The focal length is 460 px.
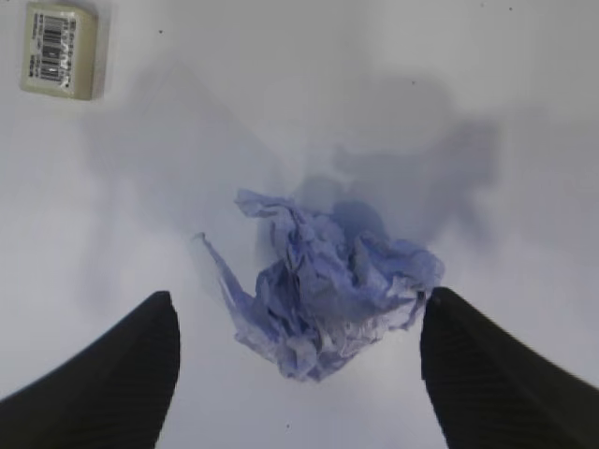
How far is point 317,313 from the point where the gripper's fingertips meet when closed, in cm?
1.3

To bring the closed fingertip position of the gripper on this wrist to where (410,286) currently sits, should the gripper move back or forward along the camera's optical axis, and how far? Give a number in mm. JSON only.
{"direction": "forward", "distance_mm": 29}

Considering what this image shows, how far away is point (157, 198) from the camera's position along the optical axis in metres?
0.18

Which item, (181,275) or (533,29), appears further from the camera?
(181,275)

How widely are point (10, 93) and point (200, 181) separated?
0.271 ft

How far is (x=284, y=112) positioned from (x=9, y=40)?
0.362 ft

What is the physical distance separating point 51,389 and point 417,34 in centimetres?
15.4

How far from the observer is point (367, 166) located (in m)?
0.17

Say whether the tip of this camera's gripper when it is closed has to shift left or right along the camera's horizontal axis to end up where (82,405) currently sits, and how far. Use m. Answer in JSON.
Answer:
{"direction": "left", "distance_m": 0.032}

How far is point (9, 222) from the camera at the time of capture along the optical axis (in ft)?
0.62

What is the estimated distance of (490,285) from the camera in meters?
0.18

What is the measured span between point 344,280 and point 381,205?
5.6cm

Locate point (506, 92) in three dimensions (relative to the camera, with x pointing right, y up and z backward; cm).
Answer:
(7.4, 4.1, -16.7)

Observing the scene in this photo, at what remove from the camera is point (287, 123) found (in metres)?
0.17

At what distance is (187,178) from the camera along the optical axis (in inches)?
7.10

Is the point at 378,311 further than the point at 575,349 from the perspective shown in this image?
No

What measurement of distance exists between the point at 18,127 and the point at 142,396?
0.453 feet

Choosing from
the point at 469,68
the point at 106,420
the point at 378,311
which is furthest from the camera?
the point at 469,68

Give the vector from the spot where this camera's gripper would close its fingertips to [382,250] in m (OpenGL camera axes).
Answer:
(0.029, 0.010, -0.038)

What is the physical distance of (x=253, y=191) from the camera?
0.588 feet

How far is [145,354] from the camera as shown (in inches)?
3.77

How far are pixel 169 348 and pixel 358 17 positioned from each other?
12.9cm

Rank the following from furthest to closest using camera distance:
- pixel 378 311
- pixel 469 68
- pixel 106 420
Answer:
pixel 469 68, pixel 378 311, pixel 106 420

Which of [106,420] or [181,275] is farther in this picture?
[181,275]

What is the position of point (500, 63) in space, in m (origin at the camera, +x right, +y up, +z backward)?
(0.071, 0.051, -0.166)

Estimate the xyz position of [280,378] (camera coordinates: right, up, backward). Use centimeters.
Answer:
(-0.9, -7.0, -18.7)

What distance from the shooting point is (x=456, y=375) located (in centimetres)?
9.7
